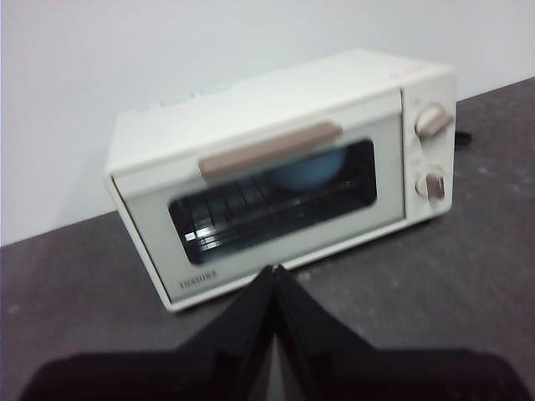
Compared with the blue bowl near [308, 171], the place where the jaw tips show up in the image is lower.
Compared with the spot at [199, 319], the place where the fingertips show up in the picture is higher.
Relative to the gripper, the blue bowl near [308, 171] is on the right.
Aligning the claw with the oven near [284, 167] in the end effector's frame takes 1.1cm right and 3.2cm down.
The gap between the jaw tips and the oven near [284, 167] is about 26.4cm.
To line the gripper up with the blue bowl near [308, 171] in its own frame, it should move 3.7cm right and 4.0cm down.
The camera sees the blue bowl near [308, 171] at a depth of 40.4cm.
